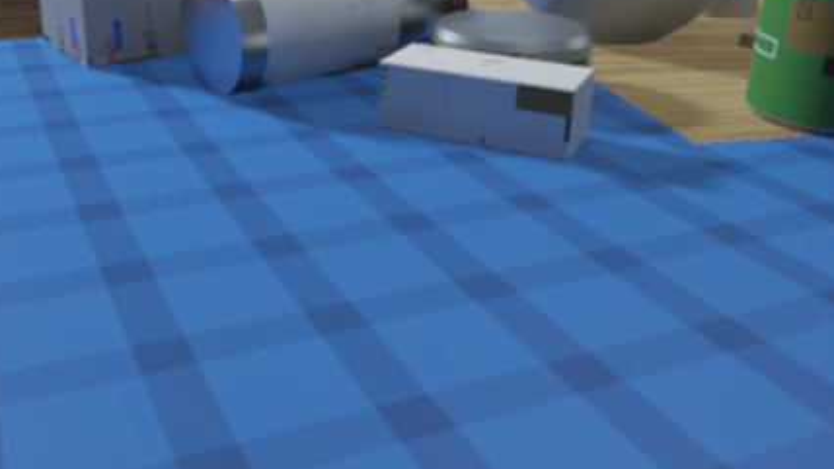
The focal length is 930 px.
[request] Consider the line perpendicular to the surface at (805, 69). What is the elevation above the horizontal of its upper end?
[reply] 0°
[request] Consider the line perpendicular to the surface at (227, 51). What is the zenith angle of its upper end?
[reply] 90°
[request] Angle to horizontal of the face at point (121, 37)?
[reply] 90°
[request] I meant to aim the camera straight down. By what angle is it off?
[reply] 64°
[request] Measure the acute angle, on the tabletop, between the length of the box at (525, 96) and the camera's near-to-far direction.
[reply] 68°
